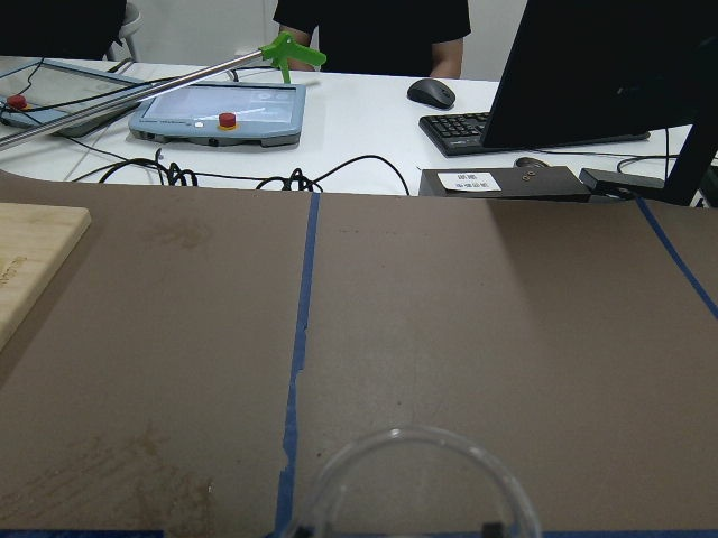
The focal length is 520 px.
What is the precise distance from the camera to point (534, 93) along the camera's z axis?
61.9cm

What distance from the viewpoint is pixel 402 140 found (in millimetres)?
962

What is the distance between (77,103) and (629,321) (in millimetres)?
944

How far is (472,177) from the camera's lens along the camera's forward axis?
73.8cm

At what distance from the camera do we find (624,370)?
43.8 cm

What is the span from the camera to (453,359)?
1.428 ft

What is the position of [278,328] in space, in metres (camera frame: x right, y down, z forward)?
(-0.071, 0.053, 0.449)

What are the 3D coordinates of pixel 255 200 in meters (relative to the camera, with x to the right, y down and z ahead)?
(-0.121, -0.078, 0.599)

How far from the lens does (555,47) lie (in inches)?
22.88

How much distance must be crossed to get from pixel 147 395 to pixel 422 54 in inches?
49.12

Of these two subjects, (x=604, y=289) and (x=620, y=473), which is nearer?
(x=620, y=473)

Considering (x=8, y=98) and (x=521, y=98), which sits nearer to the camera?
(x=521, y=98)

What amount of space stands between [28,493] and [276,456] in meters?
0.156

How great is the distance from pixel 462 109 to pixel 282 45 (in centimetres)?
39.0

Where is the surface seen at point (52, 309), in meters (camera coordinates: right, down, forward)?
(-0.266, 0.037, 0.448)

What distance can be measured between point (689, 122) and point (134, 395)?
82.0cm

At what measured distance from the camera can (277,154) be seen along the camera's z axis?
2.928 ft

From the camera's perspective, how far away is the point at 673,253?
1.868ft

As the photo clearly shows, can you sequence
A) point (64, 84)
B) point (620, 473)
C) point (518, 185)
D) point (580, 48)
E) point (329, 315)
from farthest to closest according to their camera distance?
point (64, 84) > point (518, 185) > point (580, 48) > point (329, 315) > point (620, 473)

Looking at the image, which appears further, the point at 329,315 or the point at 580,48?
the point at 580,48

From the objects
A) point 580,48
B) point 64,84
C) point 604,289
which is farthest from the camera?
point 64,84

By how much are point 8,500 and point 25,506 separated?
0.012 m

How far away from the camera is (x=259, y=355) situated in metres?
0.425
